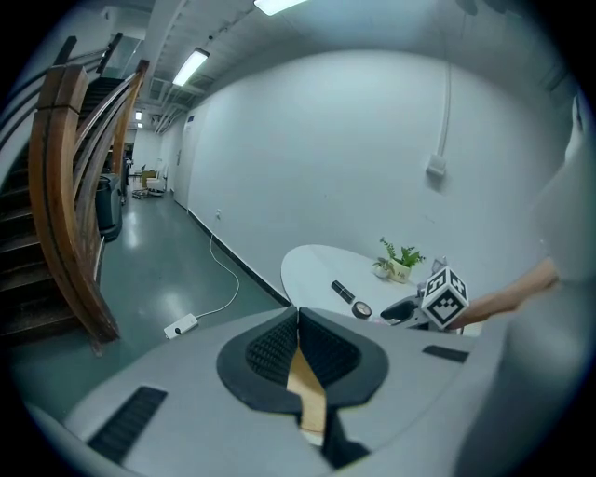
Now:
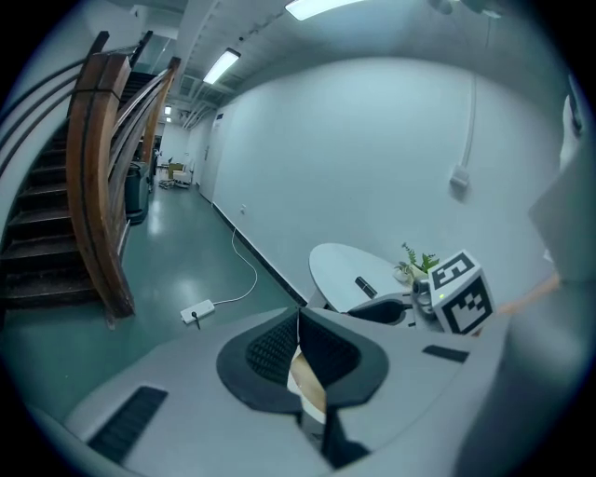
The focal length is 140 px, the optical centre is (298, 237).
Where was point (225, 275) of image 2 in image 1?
[206, 285]
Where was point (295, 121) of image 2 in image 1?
[266, 120]
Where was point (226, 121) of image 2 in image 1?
[198, 123]
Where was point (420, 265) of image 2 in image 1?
[400, 259]
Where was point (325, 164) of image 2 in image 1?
[298, 162]
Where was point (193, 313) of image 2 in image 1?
[176, 329]
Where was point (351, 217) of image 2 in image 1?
[327, 215]
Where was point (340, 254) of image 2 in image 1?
[316, 256]
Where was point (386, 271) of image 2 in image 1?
[366, 270]
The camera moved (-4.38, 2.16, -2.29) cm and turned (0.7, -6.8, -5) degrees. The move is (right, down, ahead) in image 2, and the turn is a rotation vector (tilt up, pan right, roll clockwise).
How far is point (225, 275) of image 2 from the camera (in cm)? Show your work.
In image 1: (206, 285)
Lens distortion: too large to triangulate
Estimated depth ≈ 119.1 cm
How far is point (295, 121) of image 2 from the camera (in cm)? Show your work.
In image 1: (266, 120)
Lens distortion: too large to triangulate
Estimated depth ≈ 107.0 cm
